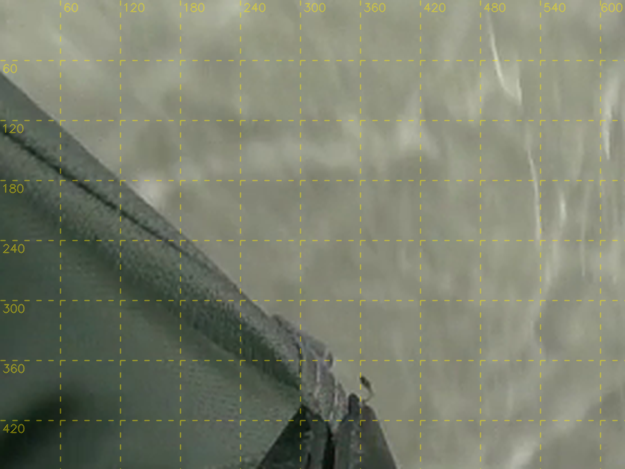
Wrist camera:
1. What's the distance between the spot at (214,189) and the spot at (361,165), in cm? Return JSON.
{"result_cm": 7.7}
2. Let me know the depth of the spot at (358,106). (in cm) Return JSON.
{"result_cm": 48.0}
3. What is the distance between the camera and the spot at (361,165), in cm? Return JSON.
{"result_cm": 46.6}
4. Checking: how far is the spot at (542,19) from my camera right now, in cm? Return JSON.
{"result_cm": 52.1}
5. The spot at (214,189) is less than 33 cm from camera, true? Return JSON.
{"result": false}
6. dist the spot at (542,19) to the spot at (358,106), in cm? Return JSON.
{"result_cm": 13.1}
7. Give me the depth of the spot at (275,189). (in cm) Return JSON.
{"result_cm": 45.4}
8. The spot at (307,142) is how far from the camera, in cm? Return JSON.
{"result_cm": 46.7}
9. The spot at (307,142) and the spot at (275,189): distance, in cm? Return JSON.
{"result_cm": 3.2}
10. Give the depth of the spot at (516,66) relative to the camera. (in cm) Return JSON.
{"result_cm": 50.6}
